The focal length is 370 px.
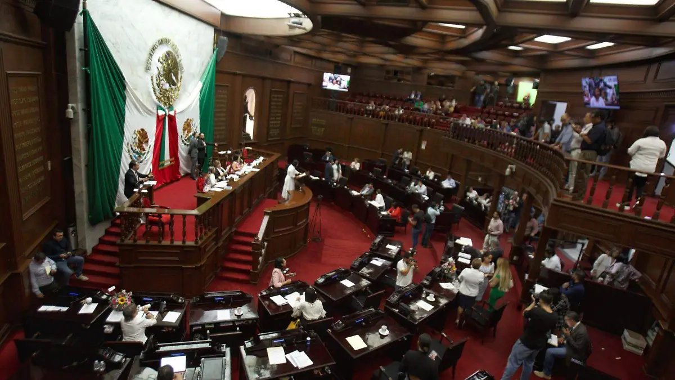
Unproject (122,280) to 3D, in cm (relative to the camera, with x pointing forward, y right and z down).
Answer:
(742, -427, 178)

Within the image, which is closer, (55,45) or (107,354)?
(107,354)

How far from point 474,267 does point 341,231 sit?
6151mm

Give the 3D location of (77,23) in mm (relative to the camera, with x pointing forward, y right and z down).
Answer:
(7125, -4952, -3158)

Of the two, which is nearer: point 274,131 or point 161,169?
point 161,169

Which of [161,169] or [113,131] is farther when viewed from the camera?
[161,169]

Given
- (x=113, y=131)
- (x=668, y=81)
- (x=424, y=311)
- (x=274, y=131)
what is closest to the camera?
(x=424, y=311)

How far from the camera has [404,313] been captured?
6594 millimetres

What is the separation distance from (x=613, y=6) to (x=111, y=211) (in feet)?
39.4

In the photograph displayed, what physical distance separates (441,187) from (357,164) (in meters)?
4.03

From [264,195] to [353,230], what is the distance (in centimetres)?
327

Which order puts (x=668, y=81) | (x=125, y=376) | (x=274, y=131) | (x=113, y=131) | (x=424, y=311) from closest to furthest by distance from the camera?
(x=125, y=376) → (x=424, y=311) → (x=113, y=131) → (x=668, y=81) → (x=274, y=131)

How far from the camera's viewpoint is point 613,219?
6477 millimetres

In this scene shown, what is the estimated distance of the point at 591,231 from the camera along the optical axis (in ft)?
21.8

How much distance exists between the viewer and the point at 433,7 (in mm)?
9438

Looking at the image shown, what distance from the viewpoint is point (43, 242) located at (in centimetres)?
693

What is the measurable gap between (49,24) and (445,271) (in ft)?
28.0

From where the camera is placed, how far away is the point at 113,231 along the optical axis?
8.58m

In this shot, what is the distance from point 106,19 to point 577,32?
34.8 ft

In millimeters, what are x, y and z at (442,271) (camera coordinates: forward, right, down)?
(8133, 2291, 1760)

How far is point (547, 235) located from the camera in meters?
7.81

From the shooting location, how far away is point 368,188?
14.2 metres

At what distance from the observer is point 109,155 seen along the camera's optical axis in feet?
26.7
